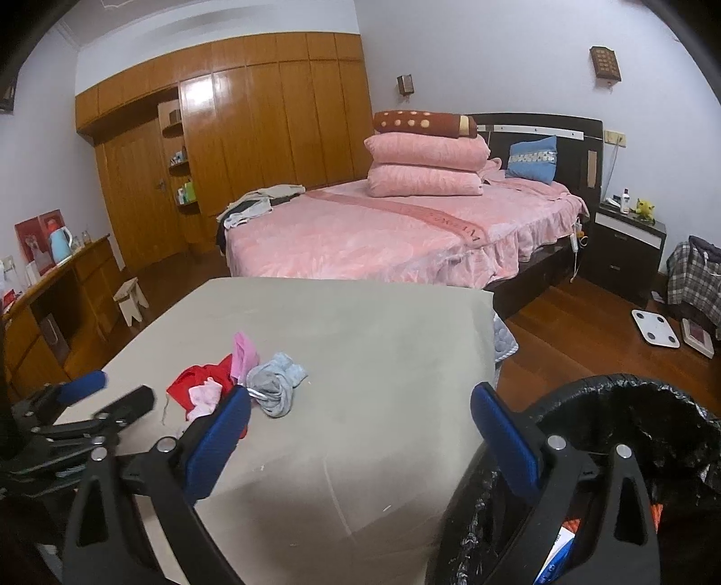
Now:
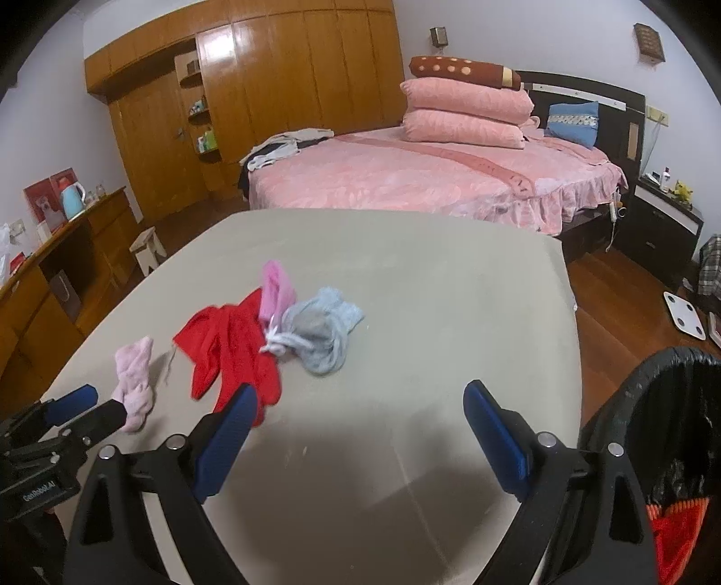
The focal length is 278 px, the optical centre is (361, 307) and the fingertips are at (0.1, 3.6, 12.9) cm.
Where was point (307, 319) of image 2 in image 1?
[261, 378]
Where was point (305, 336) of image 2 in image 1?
[261, 390]
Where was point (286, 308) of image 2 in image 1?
[250, 369]
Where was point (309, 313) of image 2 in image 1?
[263, 374]
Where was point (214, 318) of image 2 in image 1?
[198, 375]
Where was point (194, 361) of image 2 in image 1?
[184, 407]
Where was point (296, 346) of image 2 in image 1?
[256, 397]
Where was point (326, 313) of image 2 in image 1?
[275, 374]
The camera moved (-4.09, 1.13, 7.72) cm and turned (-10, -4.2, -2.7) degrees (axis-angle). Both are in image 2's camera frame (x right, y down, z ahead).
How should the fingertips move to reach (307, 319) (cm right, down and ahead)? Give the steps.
Match in image 1: (261, 378)
Lens distortion: too large to triangulate
Depth by eye ~ 16.9 cm
Right of the camera = (x - centre x) * depth / focal length = (307 - 361) * 16.9 / 278 = -3.3 cm
Down from the camera = (y - centre y) * depth / focal length = (319 - 307) * 16.9 / 278 = 0.7 cm
From the fingertips = (right, down, depth) - fingertips = (-3.3, 0.7, 16.9) - (0.1, 3.6, 12.9) = (-3.4, -2.9, 4.0) cm
Between the fingers? no
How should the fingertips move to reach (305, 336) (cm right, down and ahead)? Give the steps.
Match in image 1: (261, 390)
Lens distortion: too large to triangulate
Depth by eye ~ 17.2 cm
Right of the camera = (x - centre x) * depth / focal length = (305 - 361) * 17.2 / 278 = -3.5 cm
Down from the camera = (y - centre y) * depth / focal length = (336 - 307) * 17.2 / 278 = 1.8 cm
From the fingertips = (right, down, depth) - fingertips = (-3.5, 1.8, 17.2) - (0.1, 3.6, 12.9) = (-3.6, -1.8, 4.3) cm
Between the fingers? no
